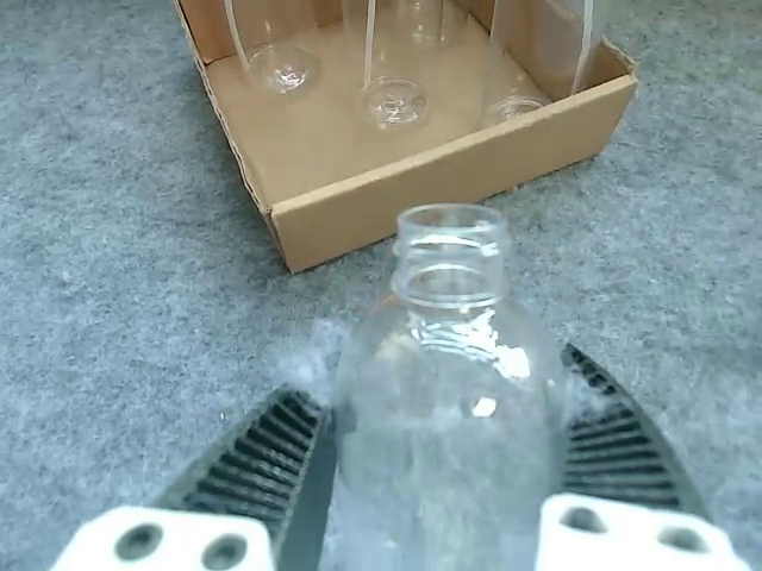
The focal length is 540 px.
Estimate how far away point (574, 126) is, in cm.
21.3
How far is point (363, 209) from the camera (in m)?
0.197
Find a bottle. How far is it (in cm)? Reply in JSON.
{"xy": [274, 32], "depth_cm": 28.0}
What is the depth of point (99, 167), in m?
0.252
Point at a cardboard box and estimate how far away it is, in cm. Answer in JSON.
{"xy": [303, 165], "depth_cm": 24.5}
